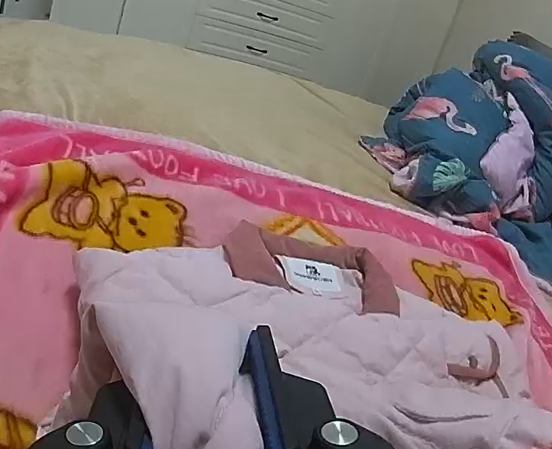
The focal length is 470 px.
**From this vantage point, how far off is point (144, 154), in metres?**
0.698 metres

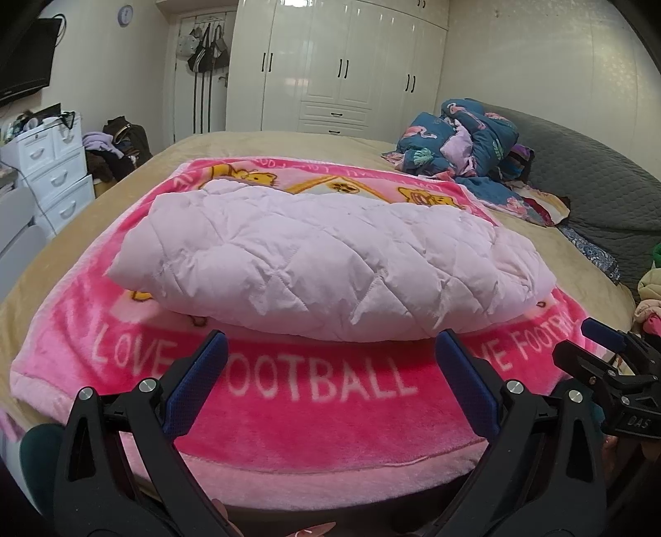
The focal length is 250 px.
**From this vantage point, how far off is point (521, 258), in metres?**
0.302 metres

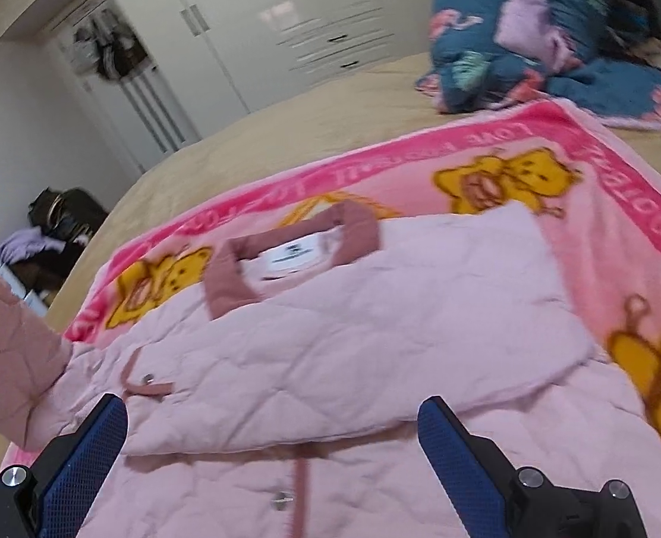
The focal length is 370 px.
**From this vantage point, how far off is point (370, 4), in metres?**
2.031 metres

